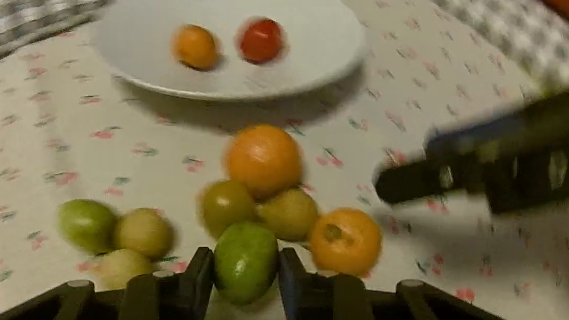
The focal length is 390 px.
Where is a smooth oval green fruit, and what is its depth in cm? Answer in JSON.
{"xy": [245, 267], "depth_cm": 13.4}
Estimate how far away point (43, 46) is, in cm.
32.4
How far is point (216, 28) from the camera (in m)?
0.34
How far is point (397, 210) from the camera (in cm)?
21.6
